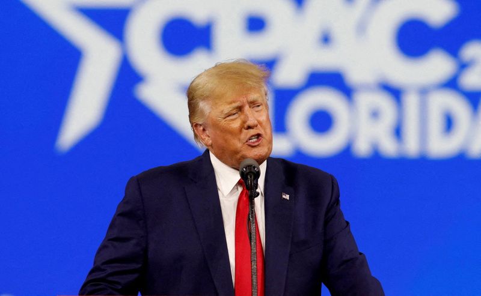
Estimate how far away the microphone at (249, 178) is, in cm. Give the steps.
Edges: (251, 158), (251, 197)
Real size across the line of sight: about 8.9 cm
Size in pixels = 197 - 158 = 39 px
Focal length: about 3890 px
Distance = focal length * real size / size in pixels = 3890 * 8.9 / 39 = 887.7 cm
